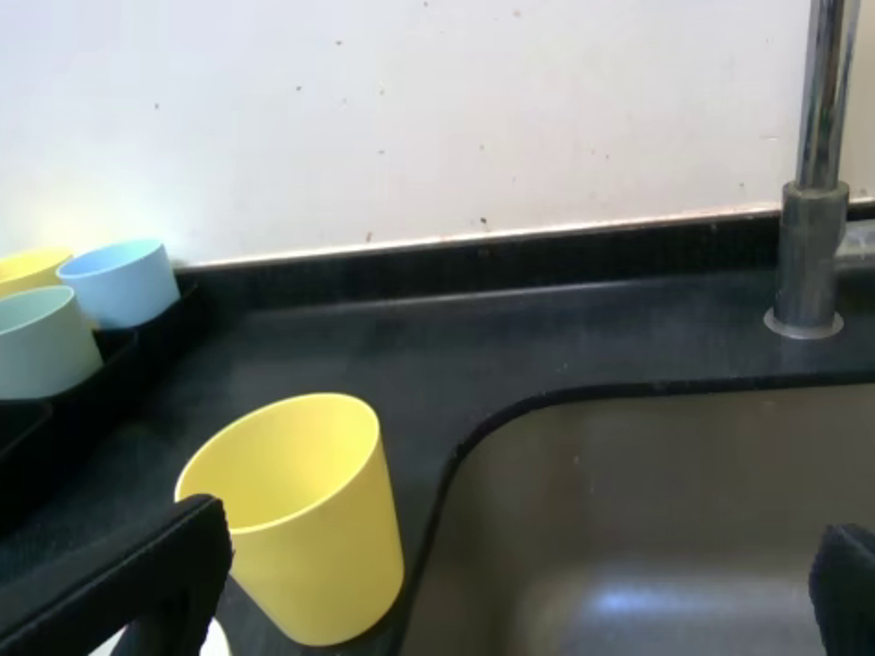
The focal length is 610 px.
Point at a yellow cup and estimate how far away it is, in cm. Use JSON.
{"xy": [291, 465], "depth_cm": 26.8}
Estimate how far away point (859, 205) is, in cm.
45.8
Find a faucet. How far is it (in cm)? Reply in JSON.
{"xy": [828, 247], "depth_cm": 37.1}
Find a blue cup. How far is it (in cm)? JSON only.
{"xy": [120, 277], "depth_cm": 45.9}
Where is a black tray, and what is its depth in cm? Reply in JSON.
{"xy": [13, 445], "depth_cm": 34.3}
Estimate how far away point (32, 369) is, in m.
0.389
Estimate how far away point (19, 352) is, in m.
0.382
